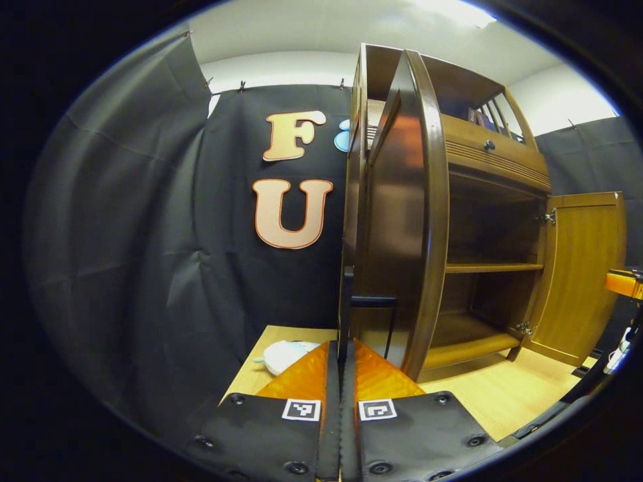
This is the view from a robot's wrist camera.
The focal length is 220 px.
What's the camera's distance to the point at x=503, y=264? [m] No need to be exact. 0.40
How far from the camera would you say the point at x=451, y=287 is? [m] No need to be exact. 0.73
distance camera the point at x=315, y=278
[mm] 878
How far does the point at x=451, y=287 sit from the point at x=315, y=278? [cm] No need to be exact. 57
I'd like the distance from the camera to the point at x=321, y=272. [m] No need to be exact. 0.87
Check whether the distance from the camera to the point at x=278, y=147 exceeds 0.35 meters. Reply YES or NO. YES.
